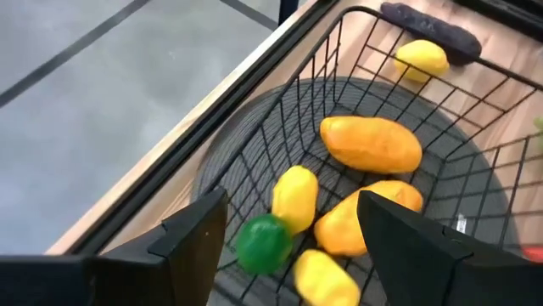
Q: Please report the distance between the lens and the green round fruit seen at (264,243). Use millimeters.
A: 238
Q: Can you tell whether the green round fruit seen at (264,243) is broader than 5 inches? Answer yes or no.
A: No.
